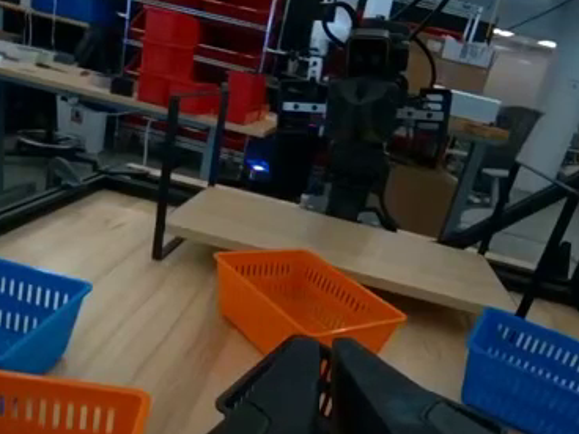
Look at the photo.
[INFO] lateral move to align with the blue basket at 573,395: Right 211 millimetres.
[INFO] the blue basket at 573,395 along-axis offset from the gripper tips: 238 millimetres.
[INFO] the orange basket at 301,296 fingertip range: 433 millimetres.
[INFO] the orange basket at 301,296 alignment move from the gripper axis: Right 5 millimetres, down 150 millimetres.
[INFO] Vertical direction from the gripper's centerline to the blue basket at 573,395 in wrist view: Down.
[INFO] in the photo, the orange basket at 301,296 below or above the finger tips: Above.
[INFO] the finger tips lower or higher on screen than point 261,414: Higher.
